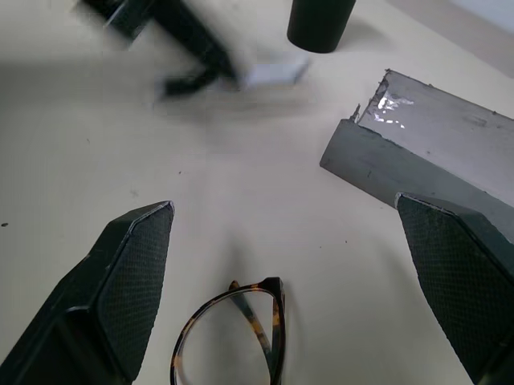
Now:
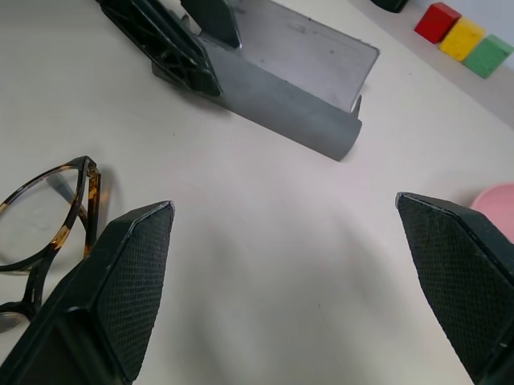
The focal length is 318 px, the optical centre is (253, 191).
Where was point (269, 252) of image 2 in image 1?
out of view
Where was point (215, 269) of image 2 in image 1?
out of view
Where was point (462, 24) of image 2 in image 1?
out of view
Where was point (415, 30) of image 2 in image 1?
out of view
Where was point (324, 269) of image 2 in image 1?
out of view
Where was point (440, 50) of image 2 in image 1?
out of view
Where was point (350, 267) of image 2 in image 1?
out of view
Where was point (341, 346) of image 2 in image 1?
out of view
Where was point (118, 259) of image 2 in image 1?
on the gripper
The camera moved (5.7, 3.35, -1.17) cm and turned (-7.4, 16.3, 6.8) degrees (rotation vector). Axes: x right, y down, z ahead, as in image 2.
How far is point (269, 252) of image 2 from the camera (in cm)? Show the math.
Match in image 1: out of view, so can't triangulate
Depth by eye ≈ 16.7 cm
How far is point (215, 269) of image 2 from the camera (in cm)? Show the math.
Match in image 1: out of view, so can't triangulate
Depth by eye ≈ 15.1 cm
